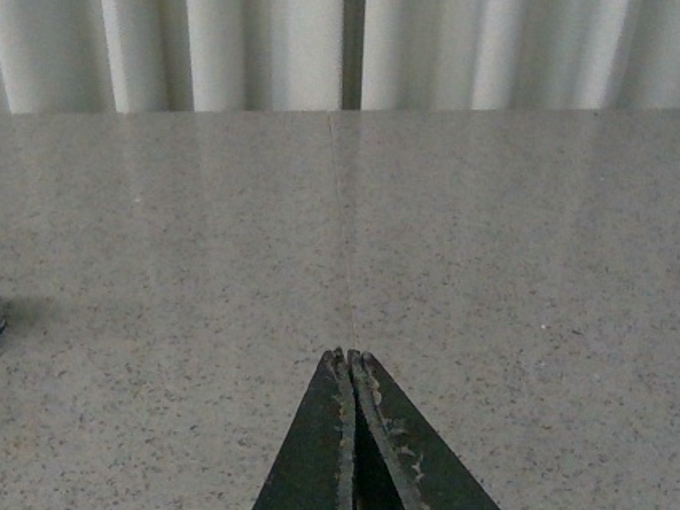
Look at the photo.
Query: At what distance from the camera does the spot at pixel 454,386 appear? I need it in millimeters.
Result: approximately 329 millimeters
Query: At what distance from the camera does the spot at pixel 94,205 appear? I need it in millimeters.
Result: approximately 472 millimeters
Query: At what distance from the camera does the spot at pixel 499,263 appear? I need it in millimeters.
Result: approximately 426 millimeters
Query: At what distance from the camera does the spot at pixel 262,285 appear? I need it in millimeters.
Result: approximately 394 millimeters
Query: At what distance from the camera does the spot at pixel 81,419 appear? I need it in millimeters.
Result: approximately 296 millimeters
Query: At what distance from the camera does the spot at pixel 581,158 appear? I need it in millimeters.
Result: approximately 568 millimeters
